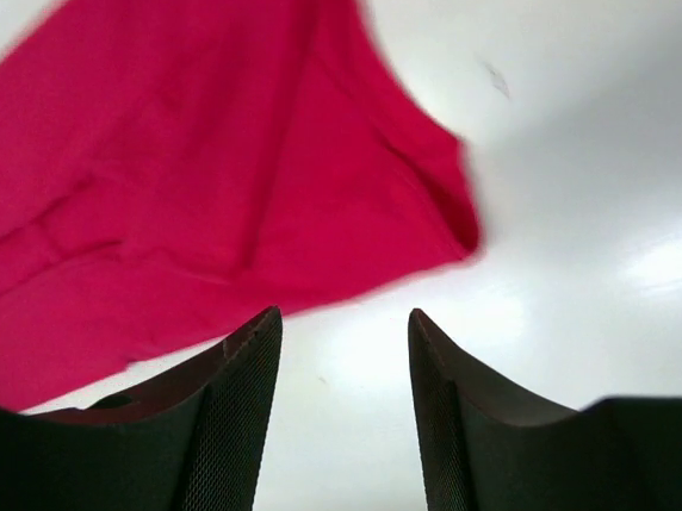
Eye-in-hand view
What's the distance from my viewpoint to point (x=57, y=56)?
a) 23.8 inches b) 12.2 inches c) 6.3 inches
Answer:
b
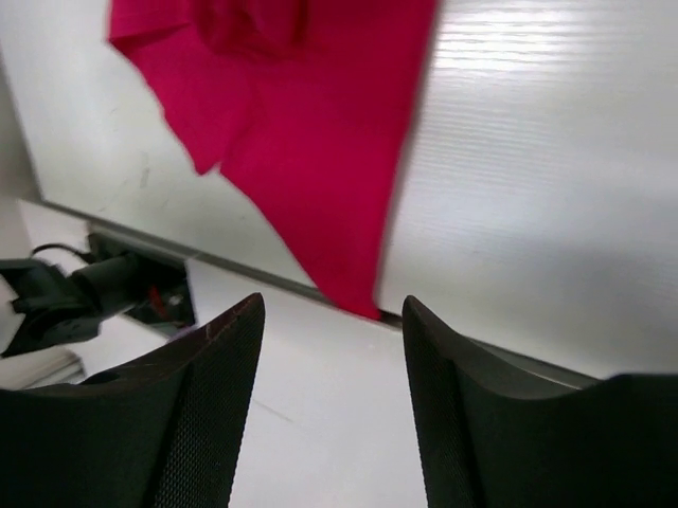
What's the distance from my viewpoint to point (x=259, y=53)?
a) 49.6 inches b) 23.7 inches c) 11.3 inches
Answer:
c
